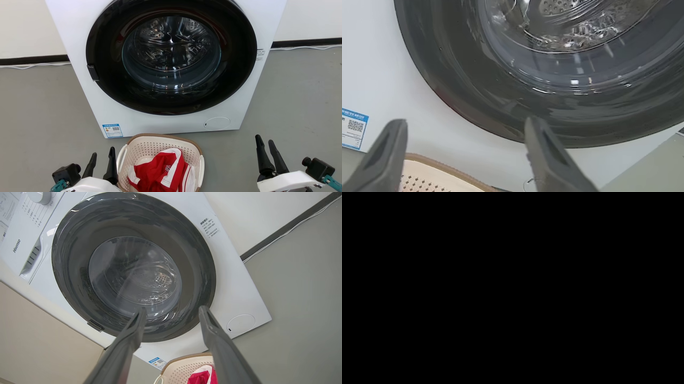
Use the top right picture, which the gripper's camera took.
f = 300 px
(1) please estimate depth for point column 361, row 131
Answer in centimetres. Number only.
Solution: 52.7
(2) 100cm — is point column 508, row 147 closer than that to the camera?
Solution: Yes
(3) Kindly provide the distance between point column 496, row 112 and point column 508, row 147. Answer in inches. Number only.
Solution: 5.3
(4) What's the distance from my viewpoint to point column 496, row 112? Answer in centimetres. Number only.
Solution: 47.2
